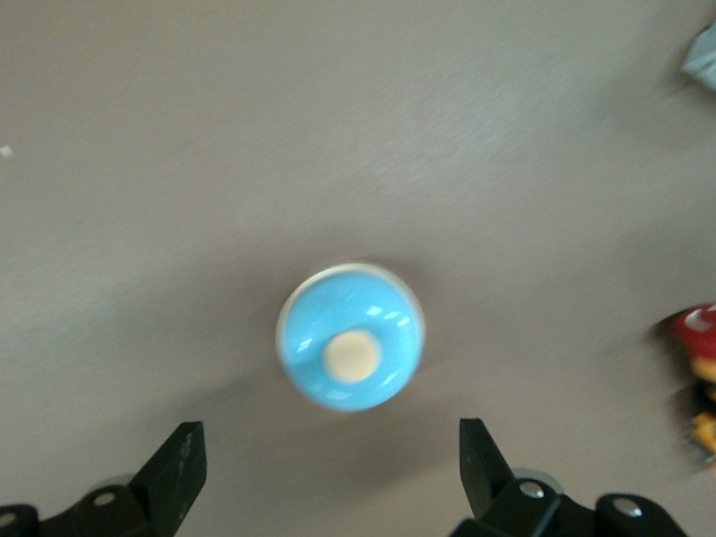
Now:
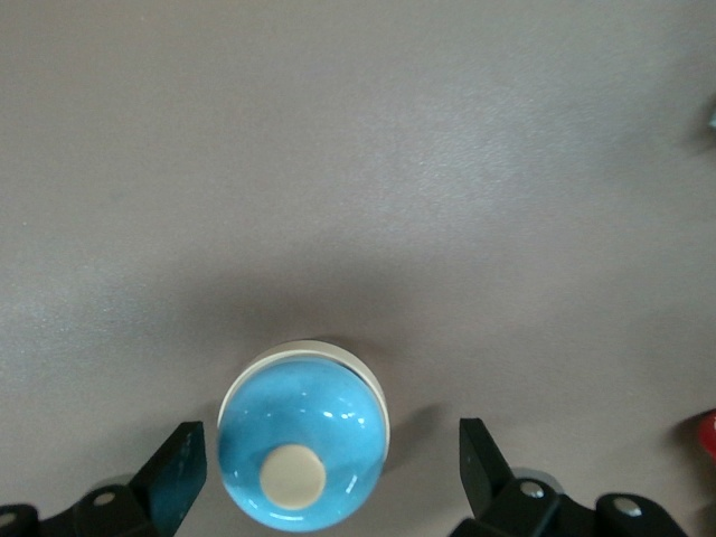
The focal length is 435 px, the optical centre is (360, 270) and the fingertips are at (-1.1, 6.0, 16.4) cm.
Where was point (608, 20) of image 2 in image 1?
out of view
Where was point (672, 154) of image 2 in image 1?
[652, 95]
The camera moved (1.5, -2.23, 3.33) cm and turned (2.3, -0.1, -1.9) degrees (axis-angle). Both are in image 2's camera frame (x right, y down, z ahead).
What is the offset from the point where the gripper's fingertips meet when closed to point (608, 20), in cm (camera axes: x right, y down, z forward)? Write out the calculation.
Same point in image 1: out of view, so can't triangulate
Depth ~ 15.6 cm
Right of the camera ~ 9.0 cm
Down from the camera ~ -9.1 cm
Offset = (right, down, depth) - fingertips = (9.0, -9.1, 15.6) - (-1.1, 6.0, 16.4) = (10.1, -15.1, -0.8) cm
Between the fingers? no
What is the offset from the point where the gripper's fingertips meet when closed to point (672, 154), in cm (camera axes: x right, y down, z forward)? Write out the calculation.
Same point in image 1: (652, 95)
Lens distortion: small
With the camera's turn undone = (652, 95) rotated by (-2.3, 0.1, 1.9) degrees = (654, 124)
Disparity in y = 124 - 154 = -30 px
Pixels from centre = 124 - 270 = -146 px
Depth = (focal length * move down - pixels from centre * move ahead) / disparity = (435 * (-2.23) - (-146) * 3.33) / (-30) = (-970.05 - (-486.18)) / (-30) = -483.87 / (-30) = 16.1 cm
Right of the camera ~ 11.7 cm
Down from the camera ~ -4.3 cm
Offset = (right, down, depth) - fingertips = (11.7, -4.3, 16.1) - (-1.1, 6.0, 16.4) = (12.8, -10.3, -0.3) cm
Between the fingers? no
